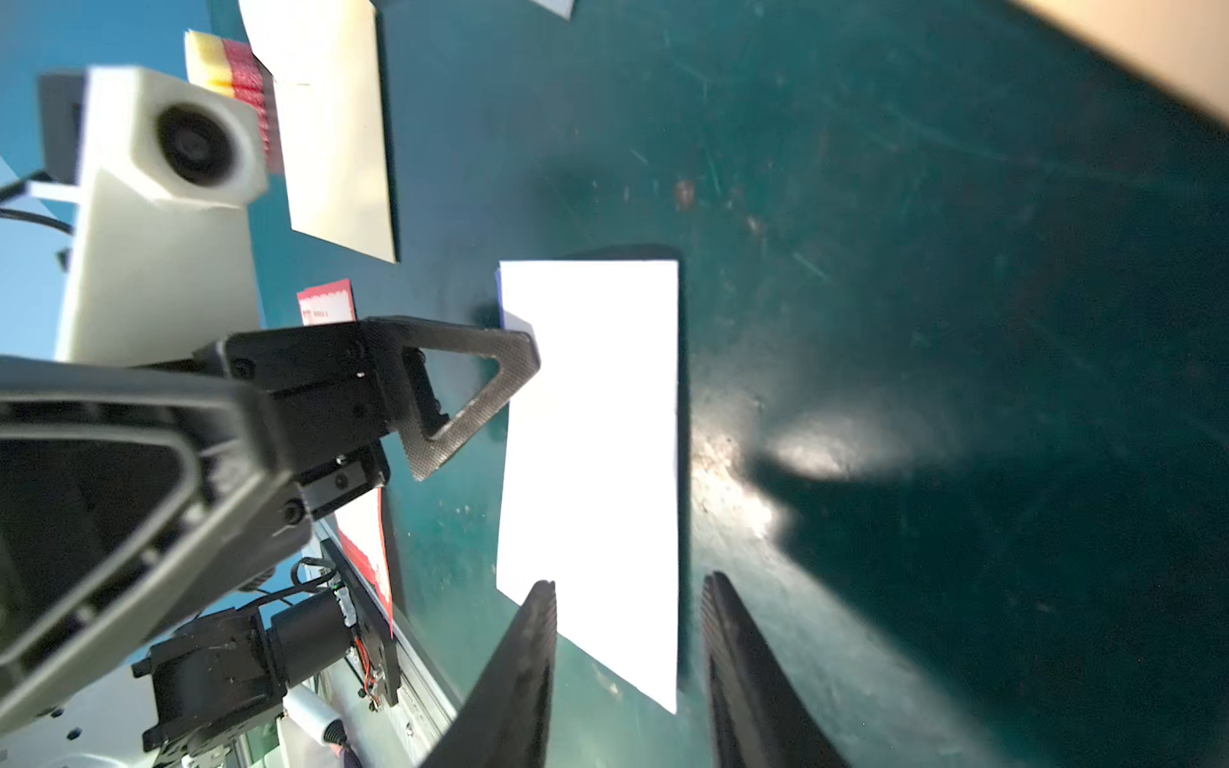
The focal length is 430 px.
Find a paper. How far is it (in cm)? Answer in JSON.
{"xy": [591, 470], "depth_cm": 14.5}
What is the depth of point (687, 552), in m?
0.122
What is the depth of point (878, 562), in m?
0.088
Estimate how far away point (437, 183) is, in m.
0.182
